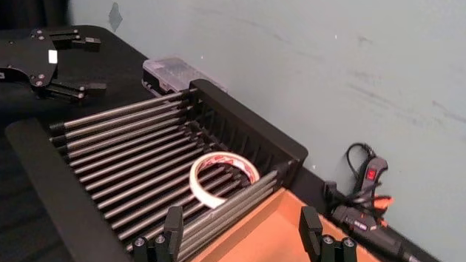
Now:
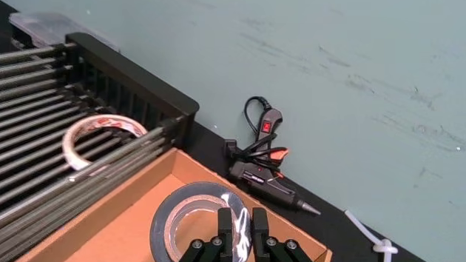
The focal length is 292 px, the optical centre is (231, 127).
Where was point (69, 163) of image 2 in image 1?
[194, 195]
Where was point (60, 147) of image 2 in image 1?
[185, 180]
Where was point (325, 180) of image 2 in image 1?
[434, 234]
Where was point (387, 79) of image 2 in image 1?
out of view
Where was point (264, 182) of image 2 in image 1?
[367, 229]
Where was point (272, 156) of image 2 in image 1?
[376, 204]
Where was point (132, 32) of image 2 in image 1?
[240, 76]
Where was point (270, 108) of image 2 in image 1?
[375, 156]
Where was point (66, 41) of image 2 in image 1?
[190, 87]
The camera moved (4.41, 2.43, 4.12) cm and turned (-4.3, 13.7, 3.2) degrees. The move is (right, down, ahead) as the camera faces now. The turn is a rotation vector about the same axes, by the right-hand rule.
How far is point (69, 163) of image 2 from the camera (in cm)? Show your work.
In image 1: (194, 195)
Lens distortion: small
Corrected for the turn = (194, 195) rotated by (4.3, -13.7, -3.2) degrees = (124, 180)
Shift in x = 124 − 69 = 55 px
Pixels from centre = 124 − 231 = -107 px
Depth = (focal length × move right − pixels from centre × move ahead) ÷ shift = (292 × 4.41 − (-107) × 4.12) ÷ 55 = (1287.72 − (-440.84)) ÷ 55 = 1728.56 ÷ 55 = 31.4 cm
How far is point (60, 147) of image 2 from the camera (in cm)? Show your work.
In image 1: (185, 180)
Lens distortion: small
Corrected for the turn = (185, 180) rotated by (4.3, -13.7, -3.2) degrees = (113, 165)
Shift in x = 113 − 60 = 53 px
Pixels from centre = 113 − 231 = -118 px
Depth = (focal length × move right − pixels from centre × move ahead) ÷ shift = (292 × 4.41 − (-118) × 4.12) ÷ 53 = (1287.72 − (-486.16)) ÷ 53 = 1773.88 ÷ 53 = 33.5 cm
